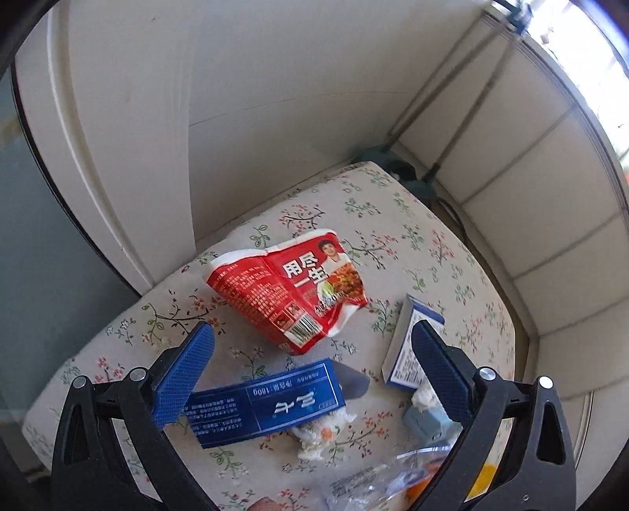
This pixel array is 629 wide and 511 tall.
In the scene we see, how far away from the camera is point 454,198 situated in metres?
0.816

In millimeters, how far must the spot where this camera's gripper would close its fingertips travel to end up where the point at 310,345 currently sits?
36

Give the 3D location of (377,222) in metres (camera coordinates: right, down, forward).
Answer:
(0.085, -0.047, 0.318)

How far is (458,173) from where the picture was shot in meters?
0.746

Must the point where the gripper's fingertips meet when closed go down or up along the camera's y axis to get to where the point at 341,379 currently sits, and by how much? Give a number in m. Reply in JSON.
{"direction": "down", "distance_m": 0.055}

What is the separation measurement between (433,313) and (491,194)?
2.401ft

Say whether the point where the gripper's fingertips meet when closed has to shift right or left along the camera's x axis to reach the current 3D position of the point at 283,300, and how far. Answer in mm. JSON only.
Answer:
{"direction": "left", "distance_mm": 20}

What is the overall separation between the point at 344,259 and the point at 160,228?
166 millimetres

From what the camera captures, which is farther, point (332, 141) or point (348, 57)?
point (332, 141)

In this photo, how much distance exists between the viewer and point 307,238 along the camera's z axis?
231 millimetres

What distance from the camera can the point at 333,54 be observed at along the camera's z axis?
279mm

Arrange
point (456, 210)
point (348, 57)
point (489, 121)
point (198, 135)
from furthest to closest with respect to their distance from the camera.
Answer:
1. point (456, 210)
2. point (489, 121)
3. point (348, 57)
4. point (198, 135)

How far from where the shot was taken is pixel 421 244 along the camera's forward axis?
32.7cm

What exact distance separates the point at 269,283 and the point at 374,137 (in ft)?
2.388

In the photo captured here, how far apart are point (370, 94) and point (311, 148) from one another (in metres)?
0.201

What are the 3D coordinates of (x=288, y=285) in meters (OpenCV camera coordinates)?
(-0.019, 0.021, 0.181)

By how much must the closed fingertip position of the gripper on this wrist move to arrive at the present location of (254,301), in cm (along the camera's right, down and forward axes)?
(-3.8, -0.6, 2.2)

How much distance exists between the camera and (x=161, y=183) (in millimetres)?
129

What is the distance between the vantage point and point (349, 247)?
0.284m

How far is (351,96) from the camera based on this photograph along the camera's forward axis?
0.429m

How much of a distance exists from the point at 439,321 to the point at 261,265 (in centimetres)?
21.5

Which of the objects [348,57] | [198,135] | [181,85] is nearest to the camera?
[181,85]

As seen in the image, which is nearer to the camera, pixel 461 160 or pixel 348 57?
pixel 348 57

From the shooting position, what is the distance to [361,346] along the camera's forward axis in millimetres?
239

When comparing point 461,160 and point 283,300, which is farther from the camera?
point 461,160

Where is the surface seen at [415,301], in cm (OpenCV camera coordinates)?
(11.5, 5.0, 25.5)

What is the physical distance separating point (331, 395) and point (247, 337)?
9.0 centimetres
